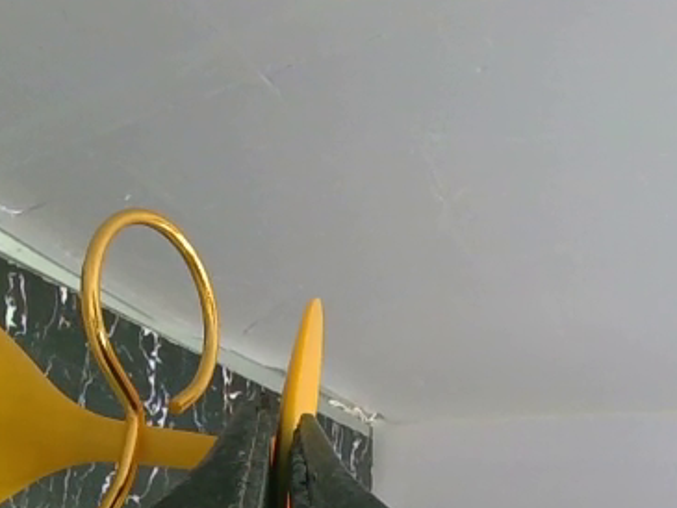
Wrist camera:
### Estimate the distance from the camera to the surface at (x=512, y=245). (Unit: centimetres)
About 58.7 centimeters

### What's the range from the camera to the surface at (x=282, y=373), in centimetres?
About 85.3 centimeters

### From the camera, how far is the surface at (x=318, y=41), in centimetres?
About 37.8 centimeters

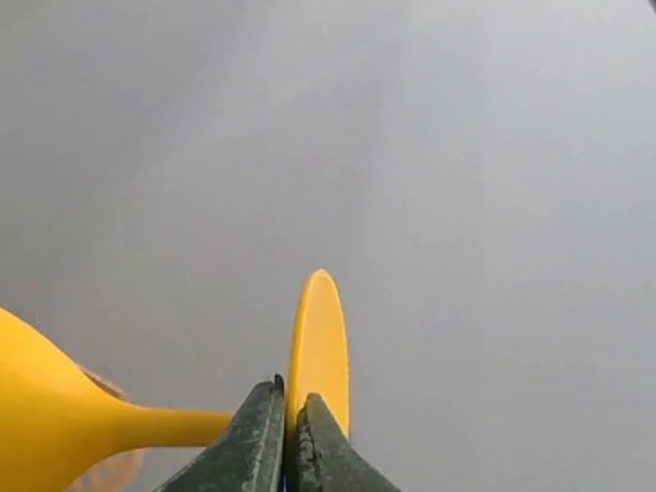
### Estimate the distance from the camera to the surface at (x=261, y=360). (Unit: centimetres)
About 82.2 centimeters

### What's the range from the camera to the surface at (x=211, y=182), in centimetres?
About 83.3 centimeters

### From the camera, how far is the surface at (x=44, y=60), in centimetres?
About 85.7 centimeters

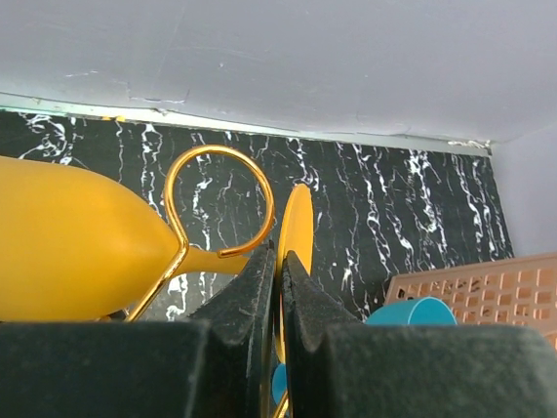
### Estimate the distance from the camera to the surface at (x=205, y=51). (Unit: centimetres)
About 41.3 centimeters

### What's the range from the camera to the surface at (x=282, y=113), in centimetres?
About 56.1 centimeters

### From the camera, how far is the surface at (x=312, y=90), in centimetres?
About 52.2 centimeters

